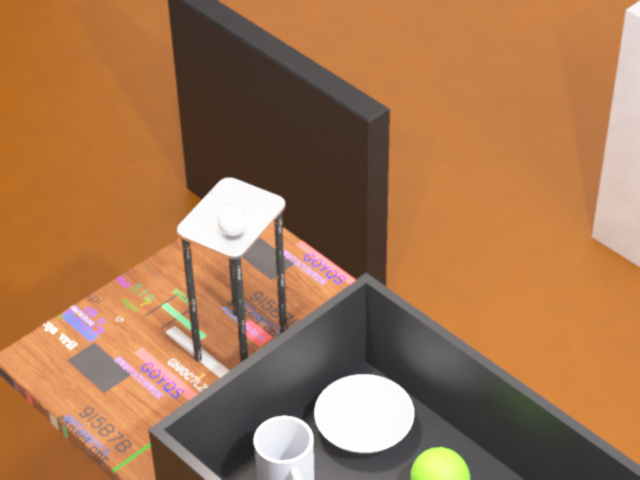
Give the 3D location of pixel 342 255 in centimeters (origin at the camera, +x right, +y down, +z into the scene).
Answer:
(4.7, 3.2, 319.3)

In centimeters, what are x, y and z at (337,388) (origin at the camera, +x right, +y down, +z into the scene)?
(2.5, 21.3, 218.6)

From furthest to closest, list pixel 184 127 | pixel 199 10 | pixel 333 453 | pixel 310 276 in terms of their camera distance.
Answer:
pixel 184 127 > pixel 199 10 > pixel 310 276 > pixel 333 453

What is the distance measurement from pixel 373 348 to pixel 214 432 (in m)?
0.296

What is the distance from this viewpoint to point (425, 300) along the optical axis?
3305 millimetres

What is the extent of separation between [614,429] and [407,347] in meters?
1.028

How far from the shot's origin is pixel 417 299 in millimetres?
3308

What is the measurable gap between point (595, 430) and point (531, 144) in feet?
2.876

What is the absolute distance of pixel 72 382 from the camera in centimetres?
224.7

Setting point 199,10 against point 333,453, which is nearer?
point 333,453

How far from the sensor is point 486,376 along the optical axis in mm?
2041

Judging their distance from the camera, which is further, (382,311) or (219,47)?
(219,47)

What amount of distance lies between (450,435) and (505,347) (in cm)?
106.5

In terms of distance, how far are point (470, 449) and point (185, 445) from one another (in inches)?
16.07

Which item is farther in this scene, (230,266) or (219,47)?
(219,47)

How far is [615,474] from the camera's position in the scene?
1.935 m

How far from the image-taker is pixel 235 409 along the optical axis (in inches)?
81.33

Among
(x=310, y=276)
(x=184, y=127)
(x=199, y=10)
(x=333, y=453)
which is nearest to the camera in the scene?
(x=333, y=453)

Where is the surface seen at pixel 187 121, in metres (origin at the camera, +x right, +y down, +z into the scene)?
(-0.295, -0.264, 3.403)

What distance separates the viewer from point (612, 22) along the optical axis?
4019 mm

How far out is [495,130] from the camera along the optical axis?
146.08 inches

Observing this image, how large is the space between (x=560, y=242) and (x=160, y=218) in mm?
911

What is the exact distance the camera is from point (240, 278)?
208.9cm
